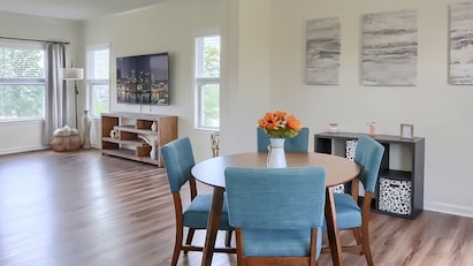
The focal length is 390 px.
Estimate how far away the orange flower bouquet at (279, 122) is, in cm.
247.9
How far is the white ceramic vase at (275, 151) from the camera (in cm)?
252.7
